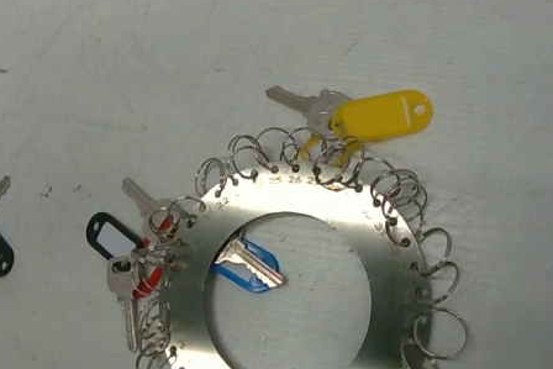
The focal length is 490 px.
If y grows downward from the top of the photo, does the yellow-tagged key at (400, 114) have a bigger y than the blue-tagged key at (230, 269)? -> No
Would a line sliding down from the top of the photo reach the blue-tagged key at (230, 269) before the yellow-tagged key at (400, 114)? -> No
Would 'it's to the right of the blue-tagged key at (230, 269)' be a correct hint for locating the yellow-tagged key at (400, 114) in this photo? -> Yes
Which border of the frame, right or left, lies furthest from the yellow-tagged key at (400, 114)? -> Left
